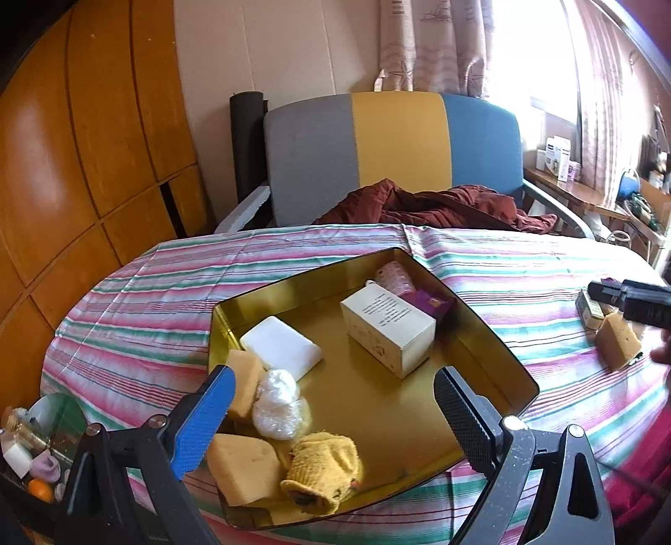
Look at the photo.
Q1. Is there a dark red cloth in view?
A1. Yes.

Q2. For this photo, is the gold tray @ (494, 347) or the surface at (543, 227) closer to the camera? Answer in a sentence. Answer "null" if you can't see it.
A2. The nearer one is the gold tray @ (494, 347).

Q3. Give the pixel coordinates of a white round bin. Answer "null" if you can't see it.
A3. null

Q4. Which one is closer to the lens, the surface at (358, 507) or the surface at (301, 453), in this image? Tell me briefly.
A4. The surface at (358, 507).

Q5. How far is the surface at (354, 193) to the yellow sock @ (322, 470) (mm)? Tell me briefly. Answer "null" if you can't see it.
A5. ~658 millimetres

